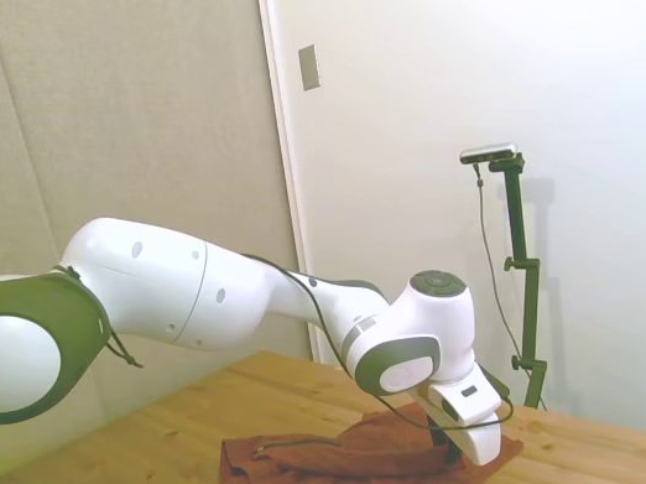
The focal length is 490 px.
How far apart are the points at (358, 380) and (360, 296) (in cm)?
12.0
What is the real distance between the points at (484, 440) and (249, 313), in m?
0.360
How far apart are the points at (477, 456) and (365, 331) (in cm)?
23.0
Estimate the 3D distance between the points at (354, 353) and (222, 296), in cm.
19.9
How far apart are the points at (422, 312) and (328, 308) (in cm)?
13.6
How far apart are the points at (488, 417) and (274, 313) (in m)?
0.308
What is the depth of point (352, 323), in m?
0.610
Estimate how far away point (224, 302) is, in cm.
44.6
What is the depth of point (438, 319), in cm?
57.5
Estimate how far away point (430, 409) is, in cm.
73.0
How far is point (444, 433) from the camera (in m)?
0.780
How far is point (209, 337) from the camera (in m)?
0.455
